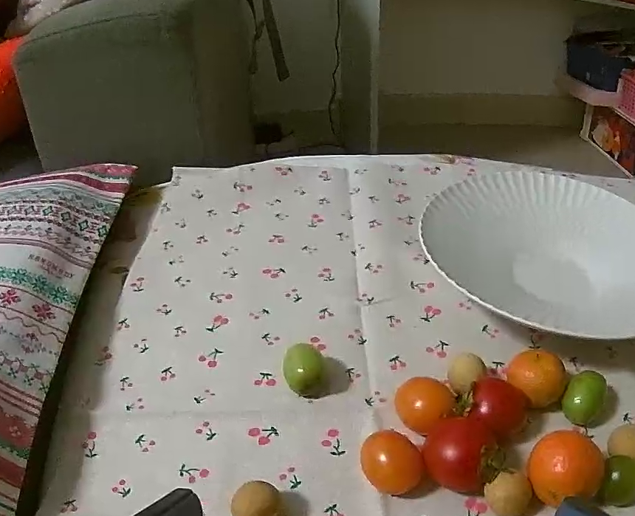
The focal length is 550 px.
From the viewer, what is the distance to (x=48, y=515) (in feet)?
0.847

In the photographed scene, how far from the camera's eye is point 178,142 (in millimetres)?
547

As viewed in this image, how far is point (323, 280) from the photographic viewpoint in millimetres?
419

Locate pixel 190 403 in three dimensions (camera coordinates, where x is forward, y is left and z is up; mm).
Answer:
(329, 80, -88)

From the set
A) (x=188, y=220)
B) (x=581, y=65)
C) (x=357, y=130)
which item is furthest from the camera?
(x=581, y=65)

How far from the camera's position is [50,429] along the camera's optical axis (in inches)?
12.47

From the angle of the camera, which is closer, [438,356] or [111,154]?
[438,356]

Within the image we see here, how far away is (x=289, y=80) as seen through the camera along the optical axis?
134.1cm

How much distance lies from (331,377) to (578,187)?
28.2 cm

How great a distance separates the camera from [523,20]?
4.386 feet

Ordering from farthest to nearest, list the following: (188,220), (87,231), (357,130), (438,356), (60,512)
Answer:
(357,130), (188,220), (87,231), (438,356), (60,512)

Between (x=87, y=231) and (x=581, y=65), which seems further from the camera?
(x=581, y=65)

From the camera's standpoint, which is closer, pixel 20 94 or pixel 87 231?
pixel 87 231

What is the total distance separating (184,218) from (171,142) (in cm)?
9.5

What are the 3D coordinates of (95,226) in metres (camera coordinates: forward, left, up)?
(0.449, 0.191, 0.034)

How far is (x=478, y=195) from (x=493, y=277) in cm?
8.8

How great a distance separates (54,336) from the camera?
338 mm

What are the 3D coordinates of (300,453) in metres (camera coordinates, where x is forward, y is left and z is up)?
(0.294, 0.010, -0.108)

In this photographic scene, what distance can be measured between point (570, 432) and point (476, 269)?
16.2cm

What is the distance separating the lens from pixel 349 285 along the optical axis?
0.413 metres

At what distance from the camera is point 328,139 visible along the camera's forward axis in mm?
1407

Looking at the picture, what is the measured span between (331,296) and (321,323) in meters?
0.030

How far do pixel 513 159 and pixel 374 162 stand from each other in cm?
91.0
